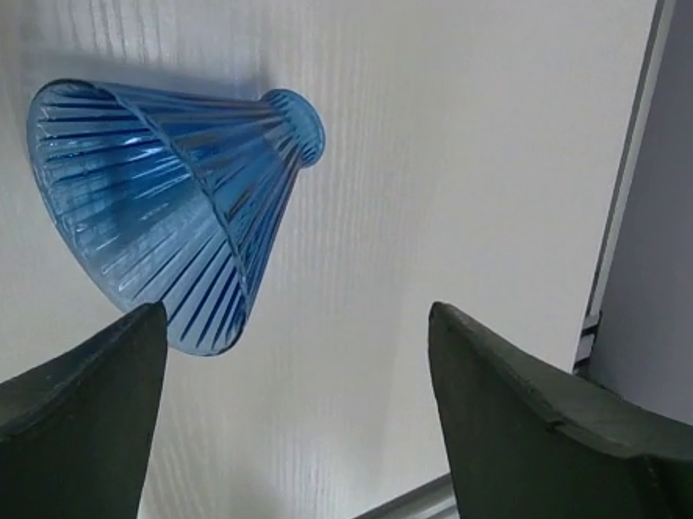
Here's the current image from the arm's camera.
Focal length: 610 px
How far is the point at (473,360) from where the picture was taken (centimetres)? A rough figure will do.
approx. 11 cm
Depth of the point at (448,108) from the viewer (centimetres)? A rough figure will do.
approx. 29 cm
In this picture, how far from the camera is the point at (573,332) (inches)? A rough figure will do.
approx. 17 in
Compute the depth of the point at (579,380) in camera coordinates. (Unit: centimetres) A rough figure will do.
approx. 10 cm
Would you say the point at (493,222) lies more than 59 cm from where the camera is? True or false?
false
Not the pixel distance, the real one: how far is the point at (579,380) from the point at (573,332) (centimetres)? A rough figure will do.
approx. 35 cm
